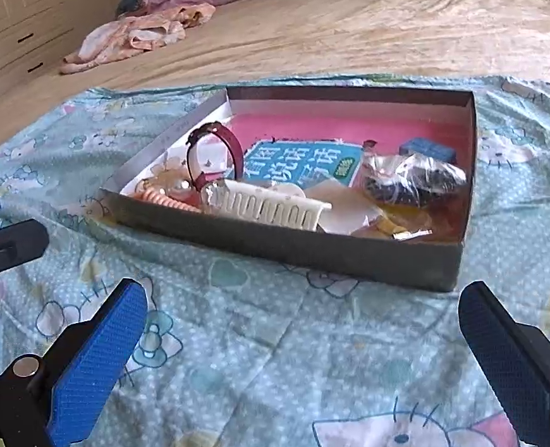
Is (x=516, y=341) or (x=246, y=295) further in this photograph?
(x=246, y=295)

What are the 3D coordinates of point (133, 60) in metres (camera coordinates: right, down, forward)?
(-0.388, -0.426, 0.929)

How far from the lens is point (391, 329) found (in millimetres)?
219

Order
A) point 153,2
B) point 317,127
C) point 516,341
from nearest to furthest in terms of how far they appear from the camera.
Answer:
point 516,341 < point 317,127 < point 153,2

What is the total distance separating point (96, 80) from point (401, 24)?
2.411 ft

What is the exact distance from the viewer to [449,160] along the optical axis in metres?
0.286

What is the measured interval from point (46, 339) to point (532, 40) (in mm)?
838

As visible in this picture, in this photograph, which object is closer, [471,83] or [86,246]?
[86,246]

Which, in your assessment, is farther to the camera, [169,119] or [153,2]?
[153,2]

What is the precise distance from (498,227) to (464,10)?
2.539 feet

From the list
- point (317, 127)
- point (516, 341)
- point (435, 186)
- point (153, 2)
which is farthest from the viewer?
point (153, 2)

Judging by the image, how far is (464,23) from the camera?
2.144 ft

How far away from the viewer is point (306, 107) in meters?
0.435

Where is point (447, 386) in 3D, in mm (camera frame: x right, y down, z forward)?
(90, 90, 180)

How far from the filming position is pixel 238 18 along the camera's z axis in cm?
109.5

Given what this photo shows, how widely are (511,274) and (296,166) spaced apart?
212mm

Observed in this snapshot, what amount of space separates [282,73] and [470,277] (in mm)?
461

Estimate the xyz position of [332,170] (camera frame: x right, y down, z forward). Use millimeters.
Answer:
(51, -47, 339)

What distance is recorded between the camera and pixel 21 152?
56.5cm

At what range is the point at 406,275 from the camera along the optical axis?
0.229m

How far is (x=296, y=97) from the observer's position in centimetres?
43.7

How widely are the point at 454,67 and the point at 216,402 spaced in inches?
20.79

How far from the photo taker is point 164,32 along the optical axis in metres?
1.058
